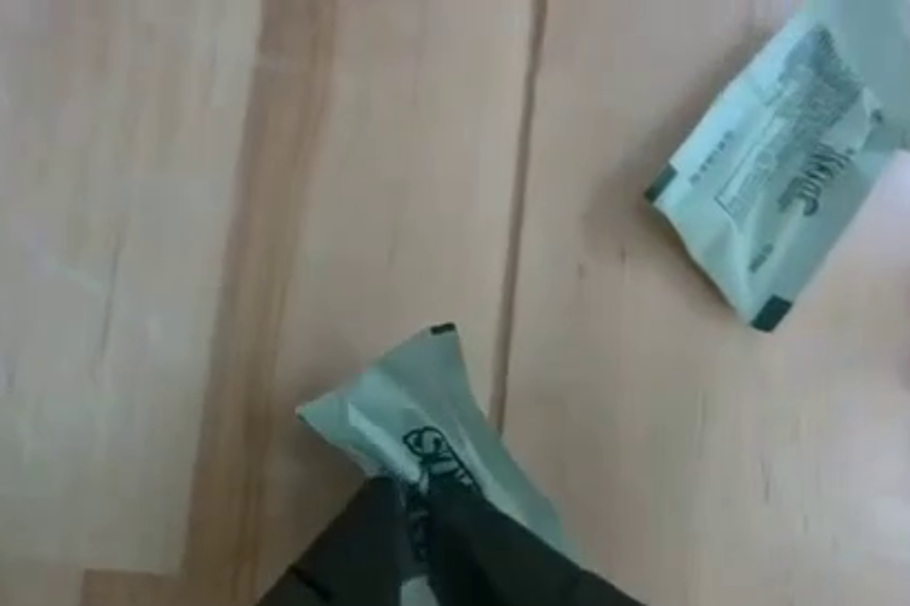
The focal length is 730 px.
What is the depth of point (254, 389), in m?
0.102
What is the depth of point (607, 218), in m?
0.113
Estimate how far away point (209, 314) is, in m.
0.101
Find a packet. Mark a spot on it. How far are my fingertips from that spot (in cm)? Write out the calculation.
Where the fingertips would meet: pixel (431, 518), depth: about 10.9 cm
Packet: pixel (846, 96), depth: about 11.6 cm
Forward = object depth - fingertip depth = 11.6 - 10.9 = 0.7 cm
Right of the fingertips: about 6.8 cm
Down from the fingertips: about -6.7 cm
Total distance = sqrt(forward^2 + right^2 + down^2) = sqrt(0.7^2 + 6.8^2 + (-6.7)^2) = 9.6 cm
